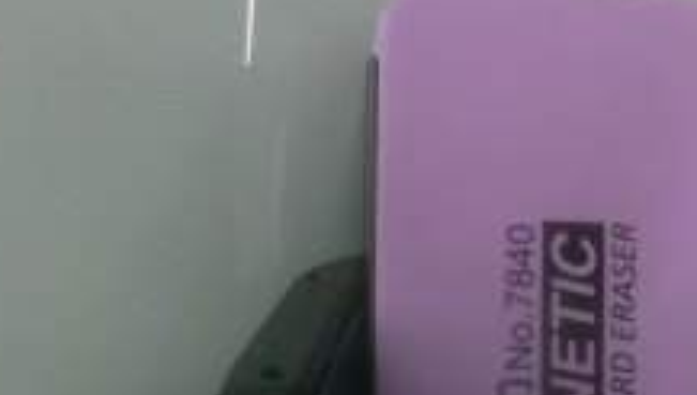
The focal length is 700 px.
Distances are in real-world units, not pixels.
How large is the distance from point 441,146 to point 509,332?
0.073ft

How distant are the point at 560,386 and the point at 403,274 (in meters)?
0.022

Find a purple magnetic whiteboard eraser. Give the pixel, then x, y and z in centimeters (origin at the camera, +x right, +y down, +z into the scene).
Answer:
(554,316), at (2.3, 1.3, 7.6)

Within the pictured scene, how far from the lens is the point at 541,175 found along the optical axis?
0.258 ft

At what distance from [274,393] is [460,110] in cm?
3.7

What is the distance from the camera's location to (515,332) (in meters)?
0.075

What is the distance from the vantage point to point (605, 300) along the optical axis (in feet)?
0.251

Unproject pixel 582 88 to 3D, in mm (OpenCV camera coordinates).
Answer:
(28, -13, 81)

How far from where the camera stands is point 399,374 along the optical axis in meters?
0.075

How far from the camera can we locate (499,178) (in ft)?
0.258

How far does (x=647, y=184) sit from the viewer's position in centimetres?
7.9

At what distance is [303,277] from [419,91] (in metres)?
0.030

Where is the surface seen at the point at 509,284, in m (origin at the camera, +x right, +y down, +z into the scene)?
(0.018, 0.010, 0.076)

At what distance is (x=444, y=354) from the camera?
0.075 metres

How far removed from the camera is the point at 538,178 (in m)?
0.079
